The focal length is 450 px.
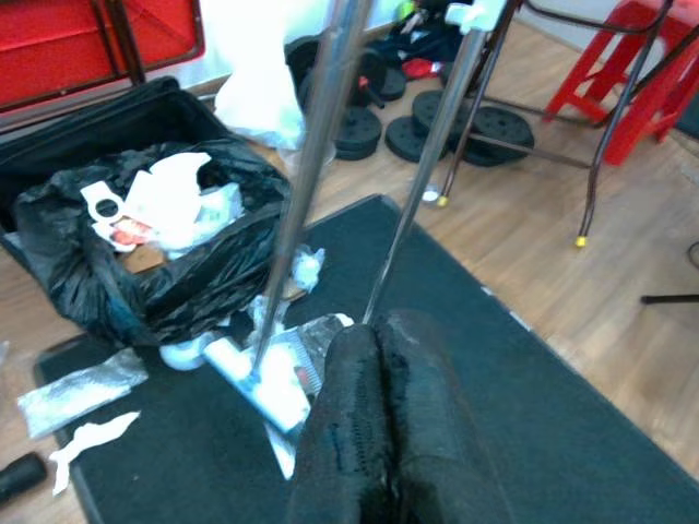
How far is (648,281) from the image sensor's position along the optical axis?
3.919ft

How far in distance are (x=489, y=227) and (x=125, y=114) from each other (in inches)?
36.58

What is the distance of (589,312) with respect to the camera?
1099mm

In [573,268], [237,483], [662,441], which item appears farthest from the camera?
[573,268]

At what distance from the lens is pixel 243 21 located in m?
1.184

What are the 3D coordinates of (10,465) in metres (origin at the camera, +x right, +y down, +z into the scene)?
(-0.536, 0.318, 0.678)

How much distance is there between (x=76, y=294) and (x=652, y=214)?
1540mm

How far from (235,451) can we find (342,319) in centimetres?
31.2

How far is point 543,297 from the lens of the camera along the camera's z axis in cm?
110.6

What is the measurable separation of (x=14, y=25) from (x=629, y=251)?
1570 millimetres

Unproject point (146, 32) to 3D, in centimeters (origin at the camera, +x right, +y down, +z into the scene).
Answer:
(-49.9, -54.6, 104.3)

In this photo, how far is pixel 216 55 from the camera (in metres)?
1.240

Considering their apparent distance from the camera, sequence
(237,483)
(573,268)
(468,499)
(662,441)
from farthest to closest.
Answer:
1. (573,268)
2. (662,441)
3. (237,483)
4. (468,499)

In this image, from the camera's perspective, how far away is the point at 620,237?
1.284 meters

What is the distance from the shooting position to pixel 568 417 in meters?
0.915

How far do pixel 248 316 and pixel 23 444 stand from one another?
16.81 inches

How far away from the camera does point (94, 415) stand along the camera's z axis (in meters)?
0.764

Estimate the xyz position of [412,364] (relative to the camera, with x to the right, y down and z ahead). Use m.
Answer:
(0.010, 0.018, 0.075)

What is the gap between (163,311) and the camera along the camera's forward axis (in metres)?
0.766

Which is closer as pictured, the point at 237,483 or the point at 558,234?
the point at 237,483

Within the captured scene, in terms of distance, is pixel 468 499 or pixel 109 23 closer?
pixel 468 499

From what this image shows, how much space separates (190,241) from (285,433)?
1.302ft

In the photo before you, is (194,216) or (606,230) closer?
(194,216)
